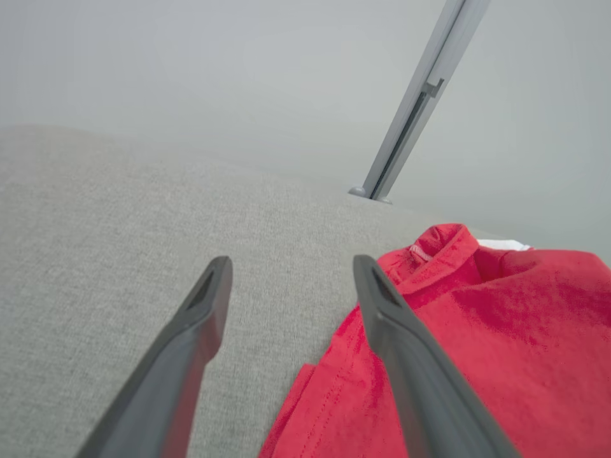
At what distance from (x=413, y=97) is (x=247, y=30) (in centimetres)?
34.2

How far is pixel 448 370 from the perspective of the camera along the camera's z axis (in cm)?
6.4

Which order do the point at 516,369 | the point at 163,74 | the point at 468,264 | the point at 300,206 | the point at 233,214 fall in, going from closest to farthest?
the point at 516,369 < the point at 468,264 < the point at 233,214 < the point at 300,206 < the point at 163,74

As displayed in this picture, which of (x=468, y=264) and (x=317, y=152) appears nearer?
(x=468, y=264)

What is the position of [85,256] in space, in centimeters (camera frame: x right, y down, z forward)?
(-14.9, 1.8, 20.6)

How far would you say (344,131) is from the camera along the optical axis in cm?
68.2

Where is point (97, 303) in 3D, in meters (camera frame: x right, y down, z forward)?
(-0.124, 0.045, 0.181)

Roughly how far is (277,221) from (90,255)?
15.7 cm

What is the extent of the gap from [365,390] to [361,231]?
187mm

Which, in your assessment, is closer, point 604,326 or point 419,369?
point 419,369

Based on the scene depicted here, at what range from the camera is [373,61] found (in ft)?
1.98

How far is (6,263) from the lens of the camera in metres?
0.19

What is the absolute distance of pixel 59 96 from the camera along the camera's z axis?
64.0 cm

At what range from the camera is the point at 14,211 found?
0.733 ft

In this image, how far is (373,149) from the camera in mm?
704

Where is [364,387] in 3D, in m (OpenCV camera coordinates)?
(0.033, 0.090, 0.173)

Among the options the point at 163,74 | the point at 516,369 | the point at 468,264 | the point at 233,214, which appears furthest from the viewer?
the point at 163,74

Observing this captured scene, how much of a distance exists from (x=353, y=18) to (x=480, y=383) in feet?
1.99

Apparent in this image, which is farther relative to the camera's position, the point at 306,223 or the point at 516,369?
the point at 306,223

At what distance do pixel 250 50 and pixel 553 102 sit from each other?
60.1cm

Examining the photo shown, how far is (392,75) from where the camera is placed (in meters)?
0.62

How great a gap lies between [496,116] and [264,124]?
47.6 cm

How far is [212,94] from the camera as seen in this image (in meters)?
0.64
